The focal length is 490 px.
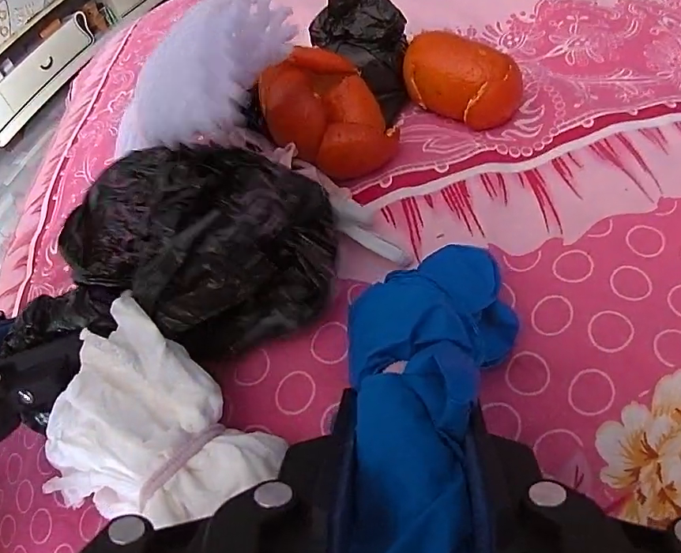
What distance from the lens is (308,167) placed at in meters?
0.194

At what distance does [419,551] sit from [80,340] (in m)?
0.128

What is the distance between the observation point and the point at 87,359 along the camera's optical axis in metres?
0.131

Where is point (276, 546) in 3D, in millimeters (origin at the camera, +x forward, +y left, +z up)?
(71, 12, -44)

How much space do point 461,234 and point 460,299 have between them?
0.178 feet

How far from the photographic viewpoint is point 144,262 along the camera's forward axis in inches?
6.22

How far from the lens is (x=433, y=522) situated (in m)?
0.085

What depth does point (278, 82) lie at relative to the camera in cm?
19.9

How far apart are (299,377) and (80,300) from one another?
0.087 metres

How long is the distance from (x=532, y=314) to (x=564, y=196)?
0.181 feet

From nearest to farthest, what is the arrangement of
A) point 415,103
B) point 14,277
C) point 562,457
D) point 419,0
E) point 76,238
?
point 562,457 → point 76,238 → point 415,103 → point 14,277 → point 419,0

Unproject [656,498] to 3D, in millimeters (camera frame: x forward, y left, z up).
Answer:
(95, -78, -57)

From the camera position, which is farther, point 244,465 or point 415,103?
point 415,103

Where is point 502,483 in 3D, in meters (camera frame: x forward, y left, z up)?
(0.079, -0.028, -0.038)

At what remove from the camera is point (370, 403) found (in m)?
0.104

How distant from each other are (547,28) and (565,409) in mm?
226

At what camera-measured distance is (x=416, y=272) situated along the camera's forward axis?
0.138 m

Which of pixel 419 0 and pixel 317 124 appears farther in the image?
pixel 419 0

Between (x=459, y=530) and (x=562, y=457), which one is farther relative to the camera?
(x=562, y=457)

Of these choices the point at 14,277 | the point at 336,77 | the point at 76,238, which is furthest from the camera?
the point at 14,277

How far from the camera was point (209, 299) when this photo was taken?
0.146 meters

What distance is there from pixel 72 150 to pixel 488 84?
30.4 centimetres

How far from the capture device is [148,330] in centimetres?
13.5
